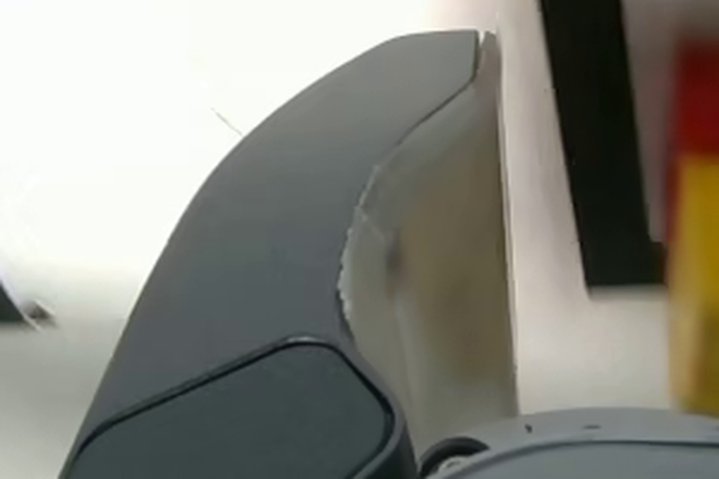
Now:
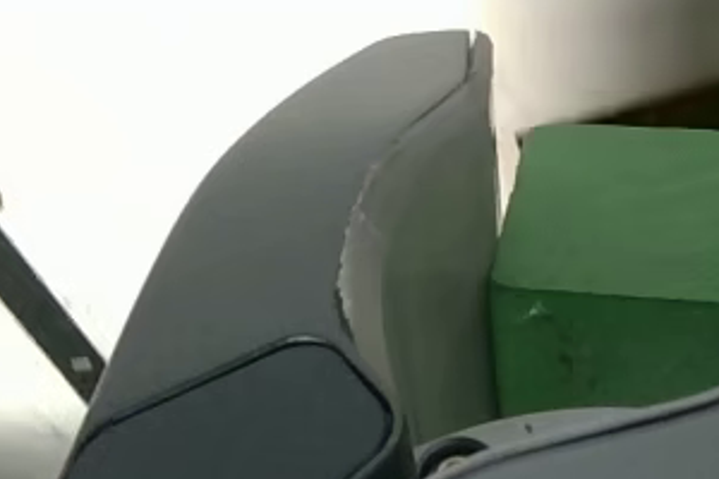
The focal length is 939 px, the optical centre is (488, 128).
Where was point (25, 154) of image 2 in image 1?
out of view
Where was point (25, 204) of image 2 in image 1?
out of view
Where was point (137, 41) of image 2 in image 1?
out of view
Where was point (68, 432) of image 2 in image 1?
out of view
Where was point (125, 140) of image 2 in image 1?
out of view
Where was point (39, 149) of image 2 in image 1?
out of view
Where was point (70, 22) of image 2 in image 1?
out of view
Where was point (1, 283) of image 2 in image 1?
out of view
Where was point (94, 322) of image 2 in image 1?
out of view
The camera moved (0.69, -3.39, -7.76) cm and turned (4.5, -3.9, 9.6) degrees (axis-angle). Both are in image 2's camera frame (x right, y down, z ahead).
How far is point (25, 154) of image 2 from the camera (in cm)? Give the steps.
Same point in image 1: out of view, so can't triangulate
Estimated depth ≈ 28.7 cm
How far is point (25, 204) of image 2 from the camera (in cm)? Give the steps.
Same point in image 1: out of view, so can't triangulate
Estimated depth ≈ 29.7 cm
